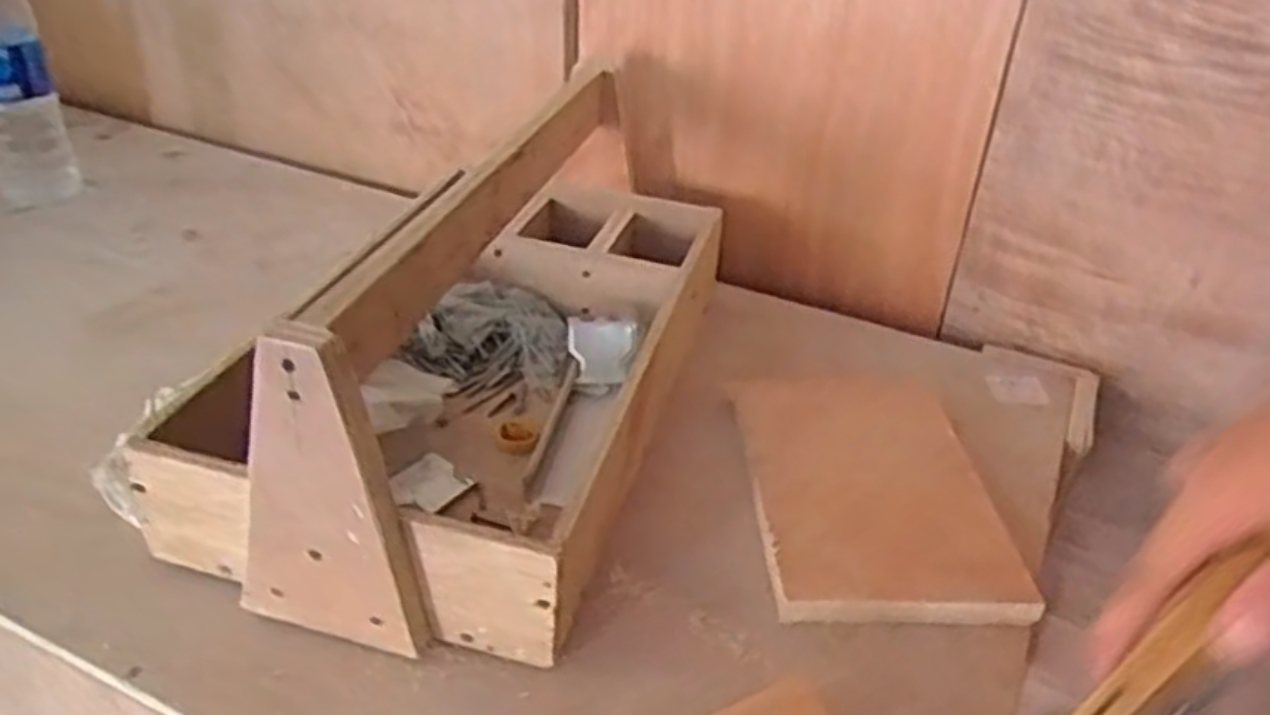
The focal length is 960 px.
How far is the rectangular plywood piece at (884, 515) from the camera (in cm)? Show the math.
Edge pixels: (726, 386), (1039, 618)
Actual size ≈ 28.2 cm
Size in the image = sqrt((1039 - 726)^2 + (618 - 386)^2) = 390 px
Distance = focal length * actual size / size in the image = 960 * 28.2 / 390 = 69.4 cm
